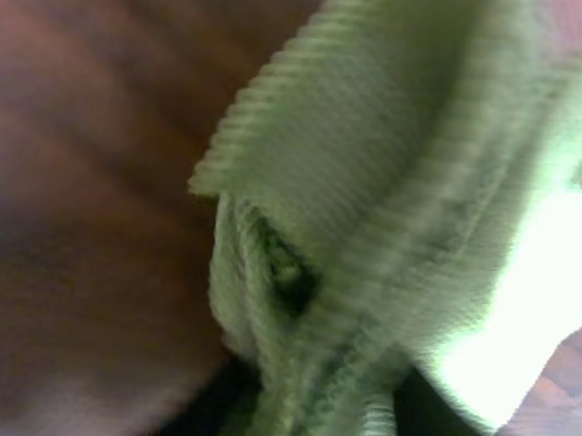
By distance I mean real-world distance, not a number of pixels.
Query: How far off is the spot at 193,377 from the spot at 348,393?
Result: Just about 42 millimetres.
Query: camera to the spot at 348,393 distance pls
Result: That's 78 millimetres.
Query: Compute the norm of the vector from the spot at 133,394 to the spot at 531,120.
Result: ~125 millimetres
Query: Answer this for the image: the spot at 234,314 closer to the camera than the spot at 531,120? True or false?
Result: true
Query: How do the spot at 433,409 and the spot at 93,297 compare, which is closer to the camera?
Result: The spot at 433,409 is closer to the camera.
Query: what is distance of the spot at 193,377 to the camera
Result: 99 millimetres or so.
